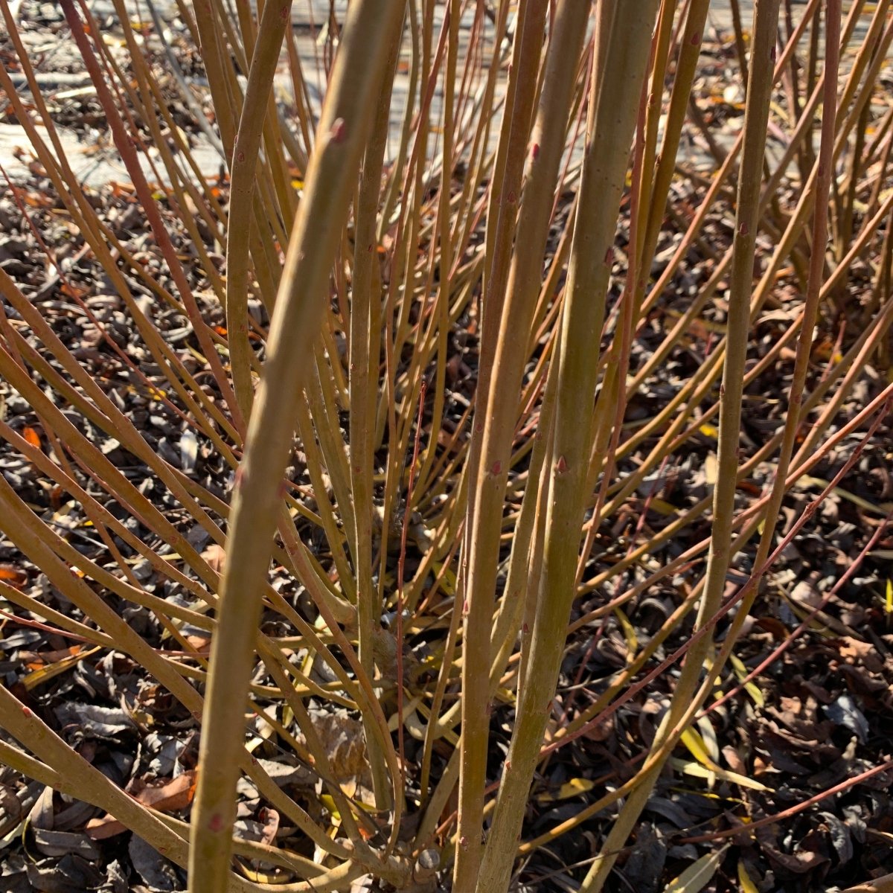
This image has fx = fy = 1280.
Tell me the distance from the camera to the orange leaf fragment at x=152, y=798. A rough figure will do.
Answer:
69 centimeters
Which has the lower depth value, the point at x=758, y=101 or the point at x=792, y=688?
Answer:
The point at x=758, y=101
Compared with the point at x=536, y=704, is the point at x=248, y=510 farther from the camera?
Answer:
No
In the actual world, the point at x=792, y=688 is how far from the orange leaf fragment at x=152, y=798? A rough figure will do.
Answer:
39 centimeters
